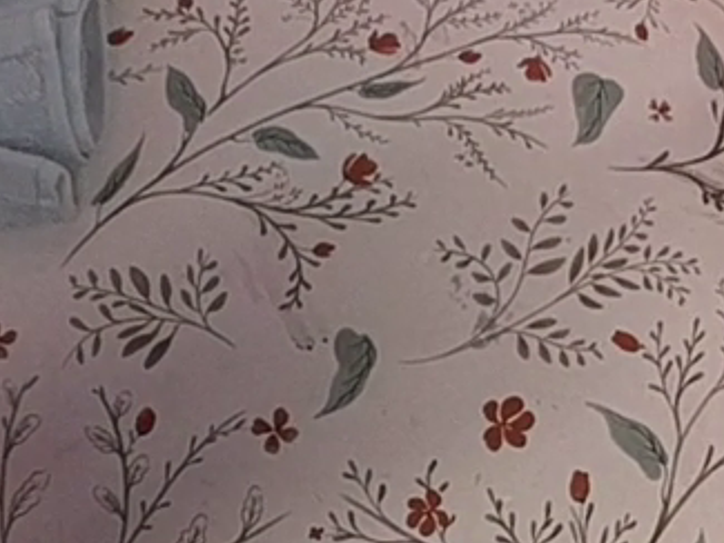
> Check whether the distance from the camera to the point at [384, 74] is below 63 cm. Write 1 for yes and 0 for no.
1
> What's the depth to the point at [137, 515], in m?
Approximately 0.204 m
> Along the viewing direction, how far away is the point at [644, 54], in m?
Approximately 0.272 m
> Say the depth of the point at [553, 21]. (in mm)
Approximately 274 mm
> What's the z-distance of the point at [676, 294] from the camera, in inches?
Approximately 9.3 in
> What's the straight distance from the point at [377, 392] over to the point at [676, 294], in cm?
Approximately 10.4 cm
